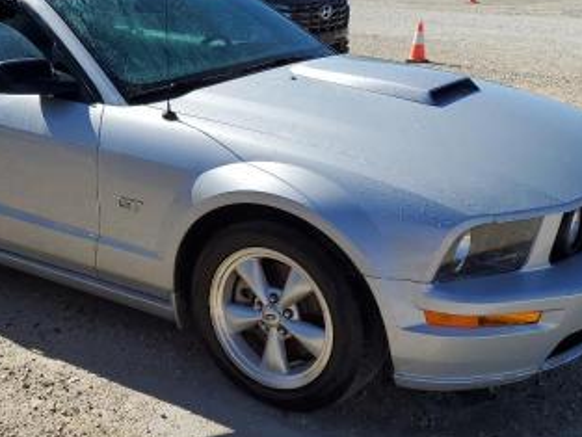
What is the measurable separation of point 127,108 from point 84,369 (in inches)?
41.9

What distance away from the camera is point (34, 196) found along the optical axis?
371 cm

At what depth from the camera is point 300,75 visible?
390 centimetres

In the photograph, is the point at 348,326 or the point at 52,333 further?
the point at 52,333

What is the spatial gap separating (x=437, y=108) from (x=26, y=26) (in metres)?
1.75

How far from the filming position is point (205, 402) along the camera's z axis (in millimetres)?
3466

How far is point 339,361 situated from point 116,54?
1.56m

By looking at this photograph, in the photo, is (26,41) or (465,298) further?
(26,41)

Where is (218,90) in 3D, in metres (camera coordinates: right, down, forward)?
(-0.29, -0.51, 3.65)

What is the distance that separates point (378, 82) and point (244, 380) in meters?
1.32

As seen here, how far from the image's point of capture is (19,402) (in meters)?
3.39

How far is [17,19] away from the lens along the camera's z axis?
3865mm

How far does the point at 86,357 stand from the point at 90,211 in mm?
638

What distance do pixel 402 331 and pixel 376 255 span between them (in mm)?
258

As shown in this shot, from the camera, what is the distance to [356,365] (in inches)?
124

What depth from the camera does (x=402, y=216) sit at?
295 centimetres

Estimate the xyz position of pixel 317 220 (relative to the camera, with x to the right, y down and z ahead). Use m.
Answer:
(0.08, 0.01, 3.02)

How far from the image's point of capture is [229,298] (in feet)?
11.1

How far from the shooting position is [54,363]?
3.69 m

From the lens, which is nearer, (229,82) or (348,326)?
(348,326)

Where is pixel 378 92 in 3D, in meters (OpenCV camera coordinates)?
(0.34, -0.51, 3.74)
